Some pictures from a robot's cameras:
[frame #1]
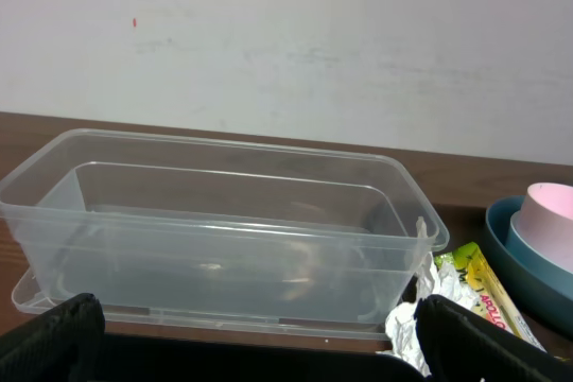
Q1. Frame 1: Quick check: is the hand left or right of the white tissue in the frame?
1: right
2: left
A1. 2

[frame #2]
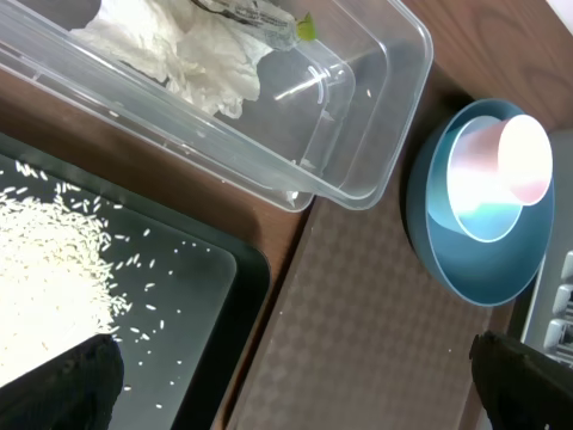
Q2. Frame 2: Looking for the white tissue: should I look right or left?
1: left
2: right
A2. 1

